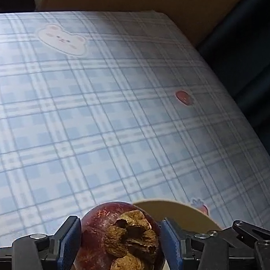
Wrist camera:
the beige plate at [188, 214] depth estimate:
0.23 meters
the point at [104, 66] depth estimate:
0.35 meters
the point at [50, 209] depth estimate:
0.22 meters
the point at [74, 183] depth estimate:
0.25 meters
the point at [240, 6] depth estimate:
0.52 meters
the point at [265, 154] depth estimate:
0.43 meters
